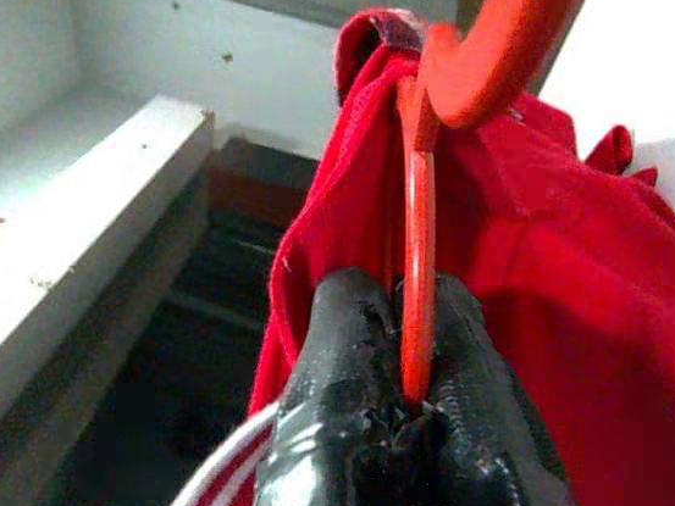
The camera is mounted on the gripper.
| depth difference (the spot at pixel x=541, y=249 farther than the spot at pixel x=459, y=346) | 6cm |
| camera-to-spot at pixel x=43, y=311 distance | 104cm |
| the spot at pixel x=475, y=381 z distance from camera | 6cm |
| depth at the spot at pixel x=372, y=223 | 10cm |
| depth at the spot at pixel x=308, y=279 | 10cm |
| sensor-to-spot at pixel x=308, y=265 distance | 10cm |
